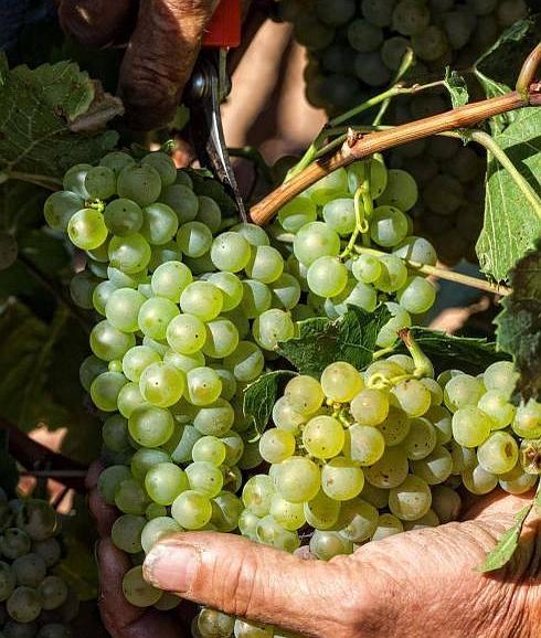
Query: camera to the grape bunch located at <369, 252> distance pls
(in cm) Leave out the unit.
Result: 54.5
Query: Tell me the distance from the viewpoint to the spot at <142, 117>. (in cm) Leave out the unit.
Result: 57.3
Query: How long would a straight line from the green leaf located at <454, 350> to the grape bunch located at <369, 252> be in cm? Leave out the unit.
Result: 4.5
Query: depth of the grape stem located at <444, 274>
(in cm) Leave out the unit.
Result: 54.5
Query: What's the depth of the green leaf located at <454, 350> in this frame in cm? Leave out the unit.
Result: 53.7
